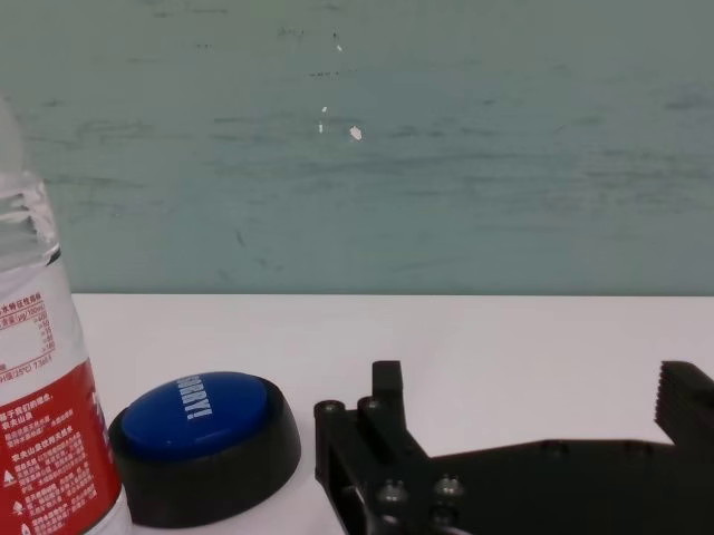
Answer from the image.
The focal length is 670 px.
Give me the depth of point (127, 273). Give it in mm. 580 mm
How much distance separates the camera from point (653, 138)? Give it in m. 0.432 m
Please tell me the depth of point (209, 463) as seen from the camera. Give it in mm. 275 mm
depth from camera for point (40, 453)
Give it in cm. 21.0 cm
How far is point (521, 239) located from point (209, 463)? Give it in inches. 11.2 in
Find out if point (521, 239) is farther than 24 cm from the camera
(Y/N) Y
